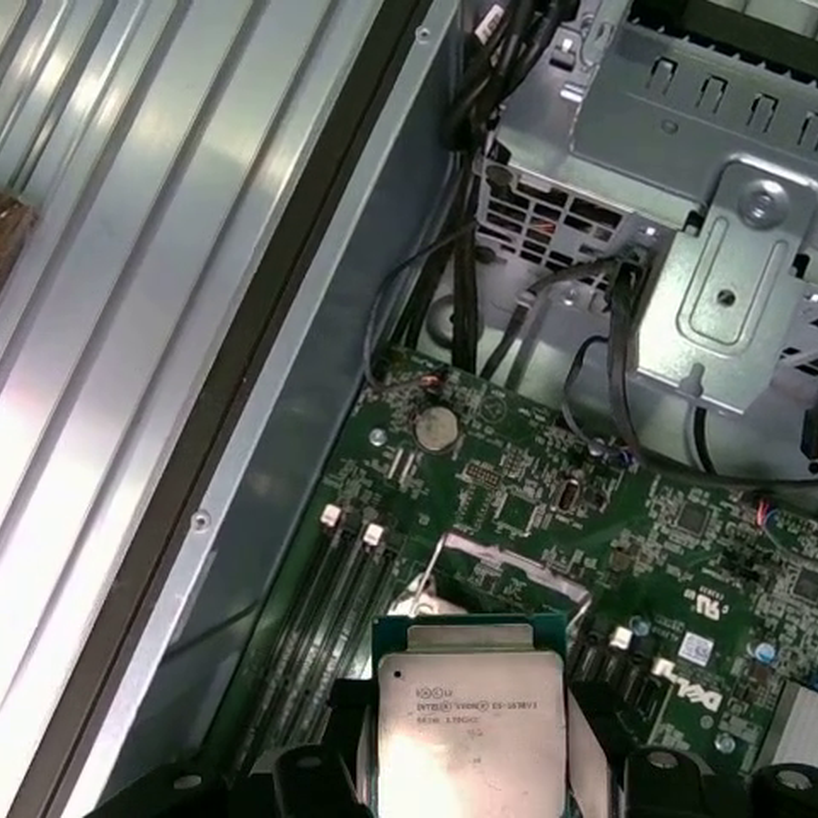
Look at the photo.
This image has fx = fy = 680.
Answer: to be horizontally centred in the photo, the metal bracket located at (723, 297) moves left.
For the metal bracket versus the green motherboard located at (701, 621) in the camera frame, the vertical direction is up.
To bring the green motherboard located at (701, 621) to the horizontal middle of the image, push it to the left.
